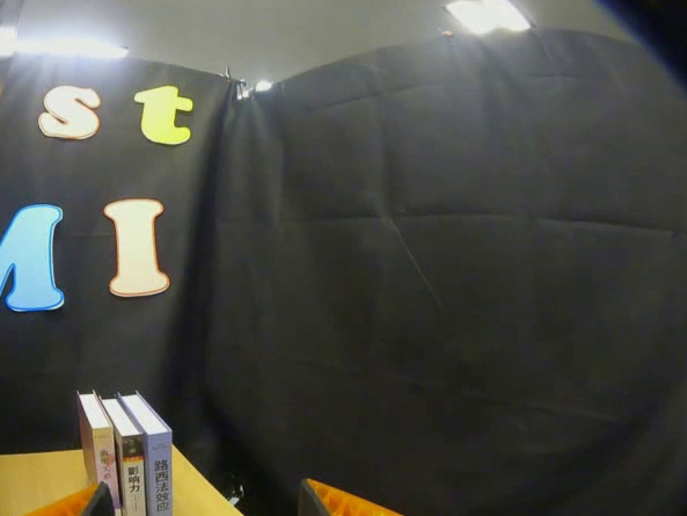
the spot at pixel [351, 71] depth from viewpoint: 95.5 centimetres
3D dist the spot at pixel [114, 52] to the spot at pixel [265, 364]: 126.5 centimetres
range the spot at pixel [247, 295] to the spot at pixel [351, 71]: 78.7 centimetres
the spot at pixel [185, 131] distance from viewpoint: 104.2 centimetres
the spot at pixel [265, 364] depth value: 87.9 centimetres
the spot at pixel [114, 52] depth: 93.3 centimetres
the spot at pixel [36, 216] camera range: 66.9 centimetres
